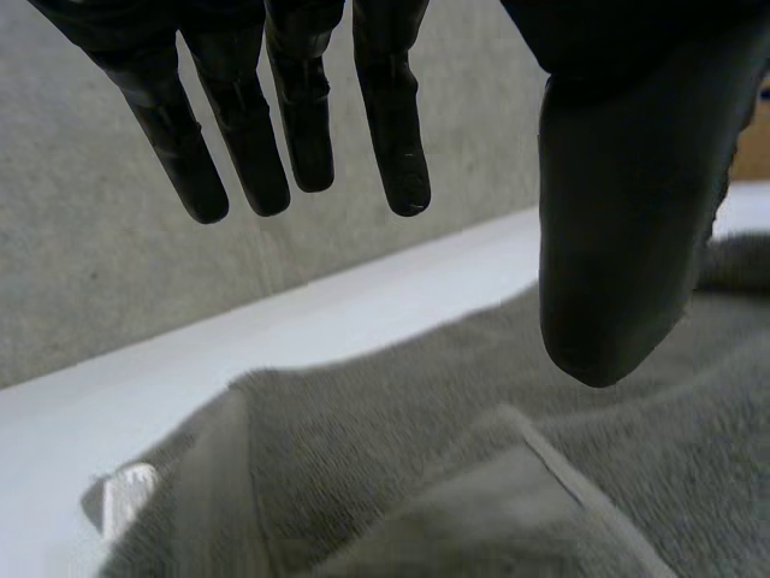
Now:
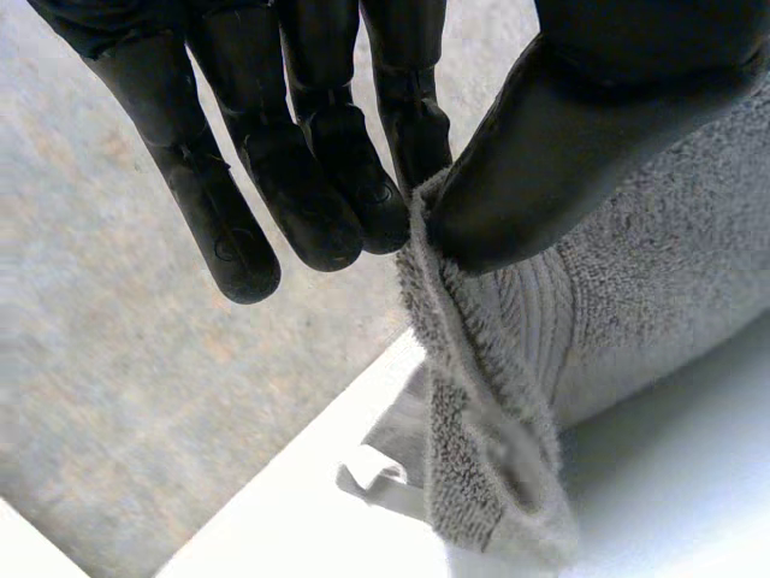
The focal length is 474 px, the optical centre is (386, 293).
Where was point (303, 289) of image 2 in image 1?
[104, 242]
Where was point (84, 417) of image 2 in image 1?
out of view
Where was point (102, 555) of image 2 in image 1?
out of view
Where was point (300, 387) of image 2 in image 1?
[57, 333]
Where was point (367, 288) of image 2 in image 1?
[175, 266]
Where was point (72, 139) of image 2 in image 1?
out of view
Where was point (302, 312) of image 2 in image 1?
[92, 262]
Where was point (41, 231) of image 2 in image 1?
out of view
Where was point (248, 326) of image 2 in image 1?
[21, 252]
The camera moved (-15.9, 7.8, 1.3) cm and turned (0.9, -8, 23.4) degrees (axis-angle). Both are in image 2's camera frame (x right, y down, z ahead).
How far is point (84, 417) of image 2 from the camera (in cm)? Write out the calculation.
Same point in image 1: out of view, so can't triangulate
Estimated depth ≈ 51.9 cm
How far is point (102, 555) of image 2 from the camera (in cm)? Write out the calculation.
Same point in image 1: out of view, so can't triangulate
Estimated depth ≈ 51.6 cm
